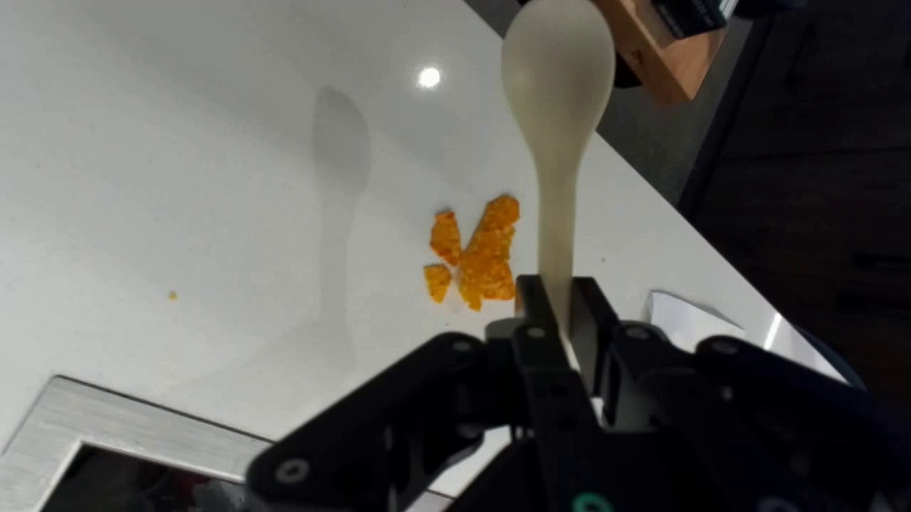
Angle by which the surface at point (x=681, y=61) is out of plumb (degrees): 87
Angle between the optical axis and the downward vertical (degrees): 32
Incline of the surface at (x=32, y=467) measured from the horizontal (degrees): 0
